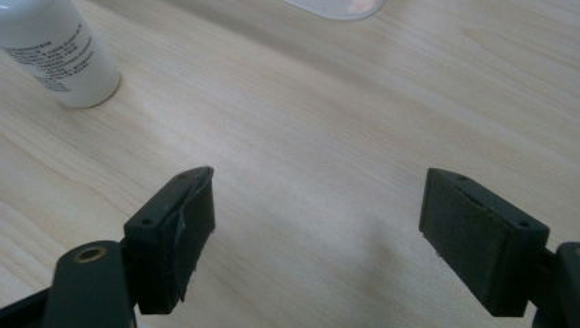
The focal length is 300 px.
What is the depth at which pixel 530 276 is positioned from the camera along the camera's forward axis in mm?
65

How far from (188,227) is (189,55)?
0.111 metres

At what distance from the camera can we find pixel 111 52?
0.505 feet

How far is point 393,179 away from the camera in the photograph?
0.129m

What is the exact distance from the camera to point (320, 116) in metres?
0.141

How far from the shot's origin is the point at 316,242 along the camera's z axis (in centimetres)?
11.7

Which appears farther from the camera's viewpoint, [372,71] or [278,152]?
[372,71]

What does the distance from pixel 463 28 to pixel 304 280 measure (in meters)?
0.164

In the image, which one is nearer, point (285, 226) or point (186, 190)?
point (186, 190)

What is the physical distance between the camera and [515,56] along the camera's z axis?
16.1cm

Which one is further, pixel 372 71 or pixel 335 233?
pixel 372 71

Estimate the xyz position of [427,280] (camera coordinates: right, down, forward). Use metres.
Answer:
(0.053, 0.045, 0.113)

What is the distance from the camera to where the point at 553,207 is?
0.126 meters

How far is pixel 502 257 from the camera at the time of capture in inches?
2.54

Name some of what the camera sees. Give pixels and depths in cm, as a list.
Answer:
- bottle (64, 58): 11.4 cm

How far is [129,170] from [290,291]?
0.084 metres

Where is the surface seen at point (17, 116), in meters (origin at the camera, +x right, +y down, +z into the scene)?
(-0.126, -0.022, 0.136)

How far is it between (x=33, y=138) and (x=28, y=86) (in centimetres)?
3.1
